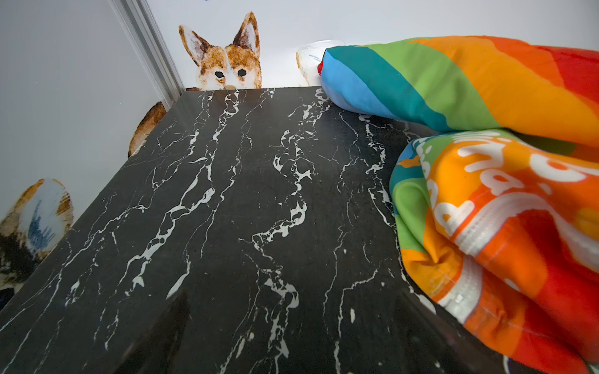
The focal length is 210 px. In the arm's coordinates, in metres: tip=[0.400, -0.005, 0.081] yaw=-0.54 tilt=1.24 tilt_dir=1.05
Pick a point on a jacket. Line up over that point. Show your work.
Jacket: at (486, 201)
Going straight down, the gripper lands at: (301, 335)
Error right in the image: about 0.126 m
Error up in the image: about 0.057 m
Image right, in the arm's axes = (cos(yaw), sin(yaw)) = (cos(-0.54), sin(-0.54)) = (0.858, -0.514)
Image up, in the arm's axes = (-sin(yaw), cos(yaw)) = (0.514, 0.858)
Move = error right * image right + error up * image up = 0.126 * (0.858, -0.514) + 0.057 * (0.514, 0.858) = (0.137, -0.016) m
Target = tip + move = (0.400, -0.005) + (0.137, -0.016) = (0.537, -0.021) m
Length of the move = sqrt(0.137^2 + (-0.016)^2) = 0.138 m
Lined up to begin with (within 0.02 m)? 0.138 >= 0.02, so no
